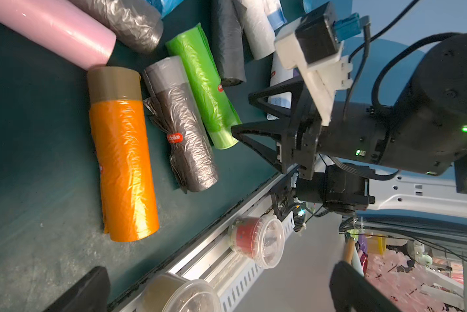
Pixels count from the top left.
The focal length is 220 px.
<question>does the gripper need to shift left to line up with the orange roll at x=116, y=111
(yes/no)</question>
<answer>yes</answer>
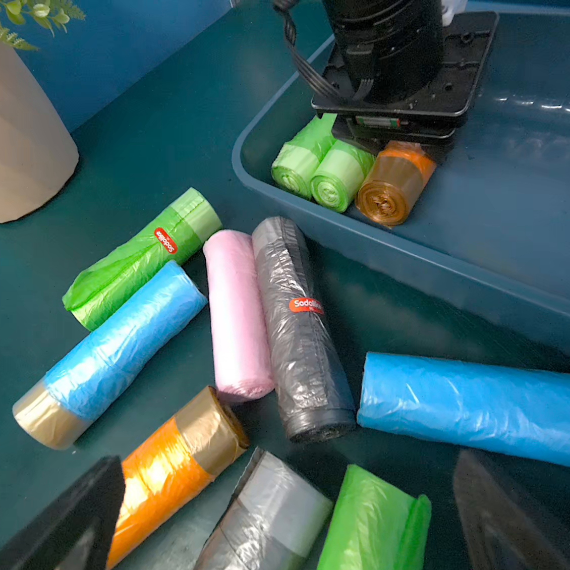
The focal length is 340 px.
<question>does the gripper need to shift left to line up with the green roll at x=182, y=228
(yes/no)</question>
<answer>yes</answer>
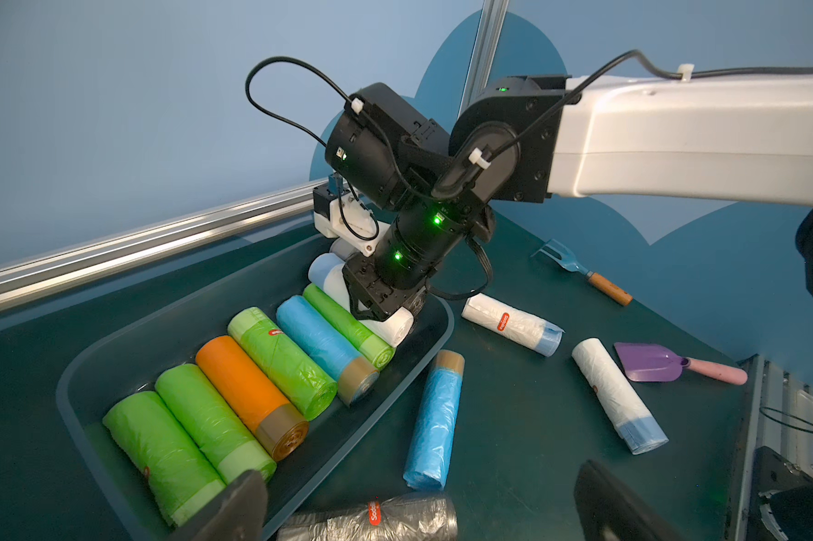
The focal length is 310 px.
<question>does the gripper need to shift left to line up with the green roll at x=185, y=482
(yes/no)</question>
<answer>yes</answer>
